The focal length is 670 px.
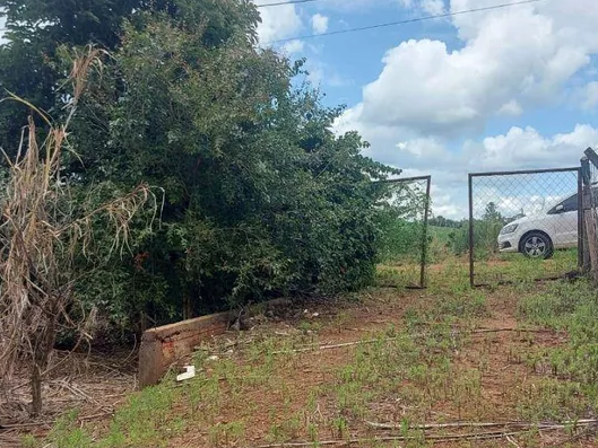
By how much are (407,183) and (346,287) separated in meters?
1.90

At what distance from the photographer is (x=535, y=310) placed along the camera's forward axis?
6690 millimetres

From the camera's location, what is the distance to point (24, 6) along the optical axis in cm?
753

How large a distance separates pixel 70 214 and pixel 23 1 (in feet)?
12.0

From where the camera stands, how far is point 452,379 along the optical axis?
14.2ft

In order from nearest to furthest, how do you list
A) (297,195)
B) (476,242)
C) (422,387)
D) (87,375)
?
(422,387)
(87,375)
(297,195)
(476,242)

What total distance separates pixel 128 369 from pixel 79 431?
2429mm

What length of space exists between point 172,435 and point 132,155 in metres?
3.44

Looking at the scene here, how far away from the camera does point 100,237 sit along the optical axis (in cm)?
641

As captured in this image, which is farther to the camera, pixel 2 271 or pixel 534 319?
pixel 534 319

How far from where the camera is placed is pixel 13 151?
7749mm

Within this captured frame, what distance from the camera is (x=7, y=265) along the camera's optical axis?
4.39m

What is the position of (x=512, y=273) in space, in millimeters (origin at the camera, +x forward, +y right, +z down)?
(9836, 3213, 750)

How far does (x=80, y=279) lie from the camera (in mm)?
6219

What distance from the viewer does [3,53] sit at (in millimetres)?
7482

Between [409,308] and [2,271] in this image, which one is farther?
[409,308]

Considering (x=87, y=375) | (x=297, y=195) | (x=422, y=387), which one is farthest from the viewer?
(x=297, y=195)

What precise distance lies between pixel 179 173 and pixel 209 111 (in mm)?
773

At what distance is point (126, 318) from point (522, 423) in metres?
4.13

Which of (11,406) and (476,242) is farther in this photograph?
(476,242)

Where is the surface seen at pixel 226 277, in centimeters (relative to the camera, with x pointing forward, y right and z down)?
(709, -74, 56)

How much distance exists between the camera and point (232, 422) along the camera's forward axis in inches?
157

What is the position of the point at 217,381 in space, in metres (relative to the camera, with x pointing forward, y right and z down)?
(4.93, -0.59, 1.16)
